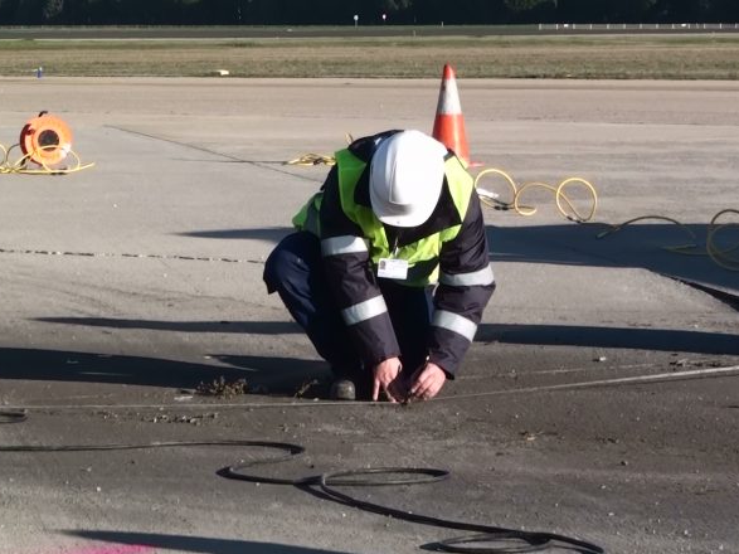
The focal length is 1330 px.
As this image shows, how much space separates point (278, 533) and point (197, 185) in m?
8.76

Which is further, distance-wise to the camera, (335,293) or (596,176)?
(596,176)

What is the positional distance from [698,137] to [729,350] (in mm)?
11802

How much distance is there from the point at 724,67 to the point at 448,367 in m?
33.7

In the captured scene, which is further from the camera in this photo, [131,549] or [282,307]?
[282,307]

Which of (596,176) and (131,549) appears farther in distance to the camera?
(596,176)

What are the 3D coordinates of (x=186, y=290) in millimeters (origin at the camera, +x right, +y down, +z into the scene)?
(-1118, 81, 8136)

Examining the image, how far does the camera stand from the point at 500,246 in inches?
382

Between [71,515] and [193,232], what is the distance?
5.83m

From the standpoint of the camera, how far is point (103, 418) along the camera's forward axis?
216 inches

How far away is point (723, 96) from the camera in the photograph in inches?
1032

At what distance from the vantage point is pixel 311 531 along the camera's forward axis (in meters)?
4.27

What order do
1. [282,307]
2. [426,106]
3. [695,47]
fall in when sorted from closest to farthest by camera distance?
1. [282,307]
2. [426,106]
3. [695,47]

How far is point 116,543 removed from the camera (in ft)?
13.5

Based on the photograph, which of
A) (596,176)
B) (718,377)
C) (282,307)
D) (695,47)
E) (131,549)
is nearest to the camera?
(131,549)

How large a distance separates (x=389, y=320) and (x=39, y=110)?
783 inches

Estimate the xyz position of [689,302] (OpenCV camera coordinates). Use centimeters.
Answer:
(187, 15, 789)

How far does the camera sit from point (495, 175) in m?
13.8

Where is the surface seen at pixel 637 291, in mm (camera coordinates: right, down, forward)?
(1633, 88, 8198)

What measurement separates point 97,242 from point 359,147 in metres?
4.85

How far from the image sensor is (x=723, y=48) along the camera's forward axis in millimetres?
49038

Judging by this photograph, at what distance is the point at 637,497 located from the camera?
4.62 metres

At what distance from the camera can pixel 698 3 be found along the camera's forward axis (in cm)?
8046
